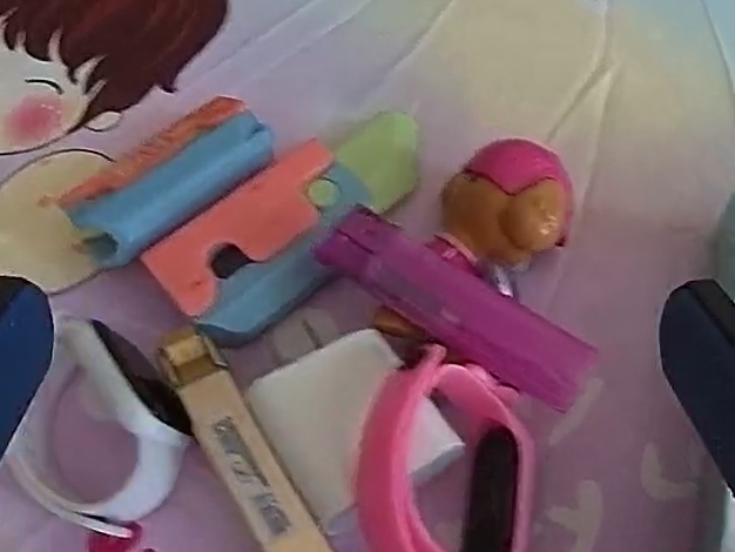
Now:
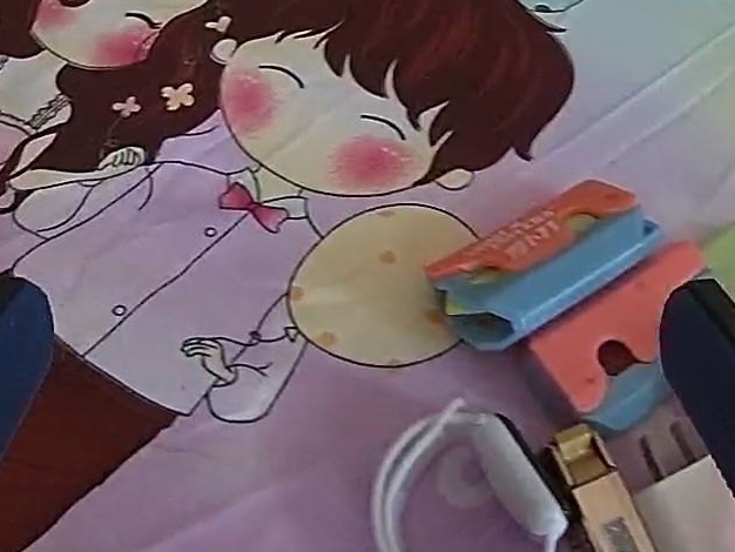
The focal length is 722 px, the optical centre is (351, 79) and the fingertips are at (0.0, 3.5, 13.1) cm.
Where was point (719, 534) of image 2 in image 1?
[334, 428]
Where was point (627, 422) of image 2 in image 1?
[249, 321]
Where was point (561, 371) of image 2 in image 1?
[168, 279]
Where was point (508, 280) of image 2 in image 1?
[108, 196]
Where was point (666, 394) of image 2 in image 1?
[297, 290]
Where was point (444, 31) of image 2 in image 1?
out of view
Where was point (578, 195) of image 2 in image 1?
[198, 113]
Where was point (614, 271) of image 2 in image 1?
[222, 178]
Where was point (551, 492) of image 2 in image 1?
[134, 390]
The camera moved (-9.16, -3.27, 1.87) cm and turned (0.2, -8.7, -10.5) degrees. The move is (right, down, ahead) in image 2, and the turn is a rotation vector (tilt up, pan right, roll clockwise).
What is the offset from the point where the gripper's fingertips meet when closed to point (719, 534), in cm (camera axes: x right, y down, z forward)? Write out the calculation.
In image 1: (334, 428)
Lens distortion: too large to triangulate
Depth by eye ≈ 14.4 cm
Right of the camera ≈ 9.7 cm
Down from the camera ≈ 12.0 cm
Offset = (right, down, depth) − fingertips = (9.7, 12.0, 14.4) − (0.0, 3.5, 13.1) = (9.7, 8.5, 1.3) cm
Between the fingers? no
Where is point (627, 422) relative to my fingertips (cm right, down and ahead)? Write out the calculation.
In image 1: (249, 321)
Lens distortion: too large to triangulate
Depth by eye ≈ 18.3 cm
Right of the camera ≈ 8.1 cm
Down from the camera ≈ 10.0 cm
Offset = (right, down, depth) − fingertips = (8.1, 10.0, 18.3) − (0.0, 3.5, 13.1) = (8.1, 6.5, 5.2) cm
Between the fingers? no
